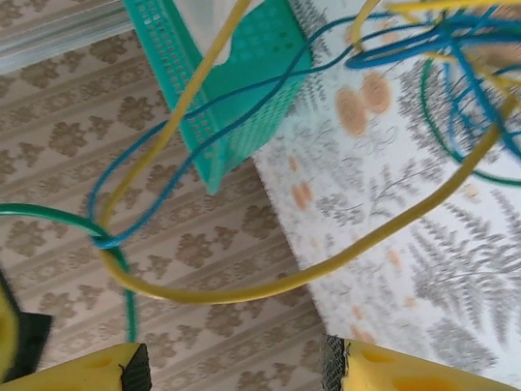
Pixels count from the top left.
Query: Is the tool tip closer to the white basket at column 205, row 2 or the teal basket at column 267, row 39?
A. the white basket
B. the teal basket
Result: A
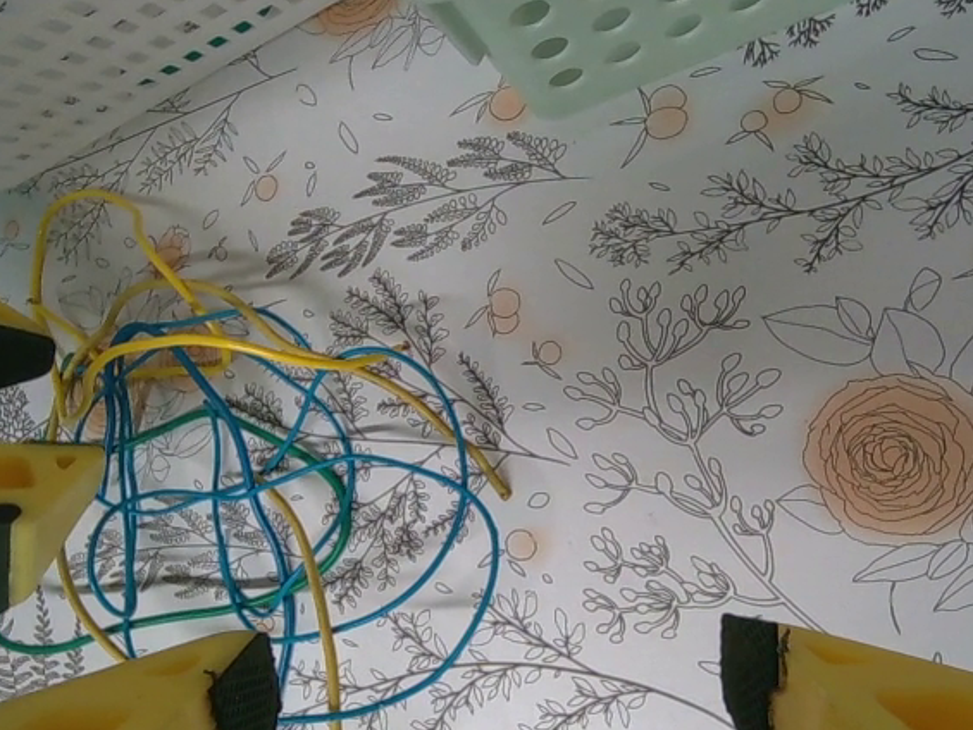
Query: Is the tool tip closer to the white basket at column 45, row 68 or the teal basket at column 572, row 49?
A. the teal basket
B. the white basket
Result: A
